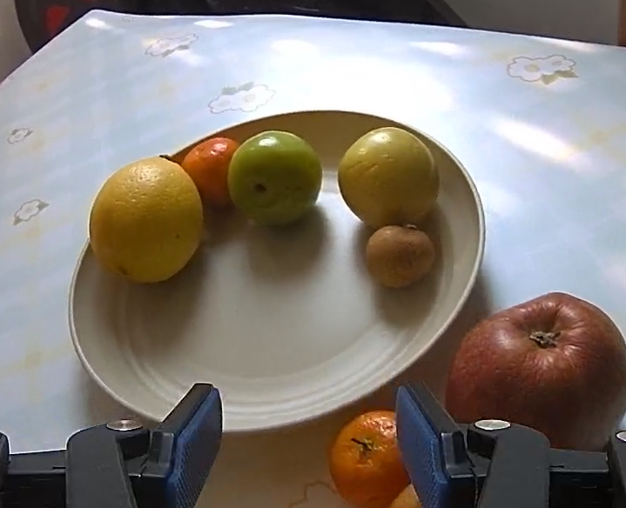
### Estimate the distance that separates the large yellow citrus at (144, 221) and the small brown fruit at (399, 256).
roughly 11.7 centimetres

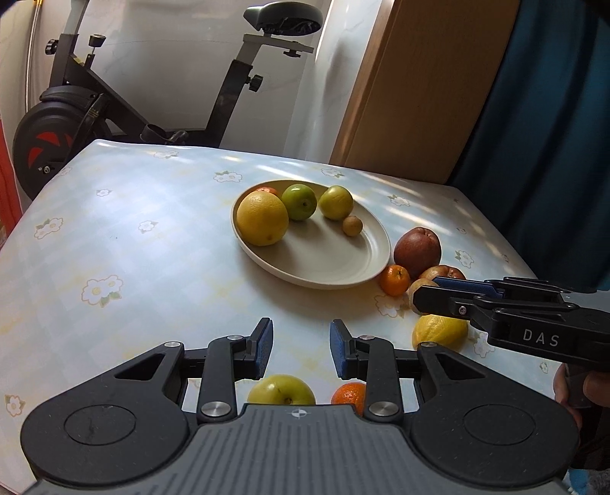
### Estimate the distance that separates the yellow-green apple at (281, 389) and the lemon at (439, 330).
roughly 15.4 centimetres

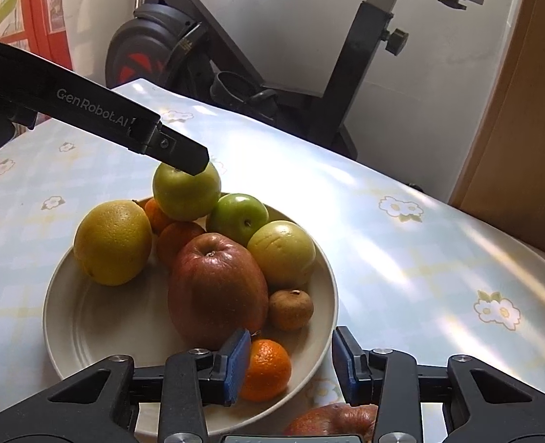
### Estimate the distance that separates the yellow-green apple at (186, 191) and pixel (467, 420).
roughly 20.8 centimetres

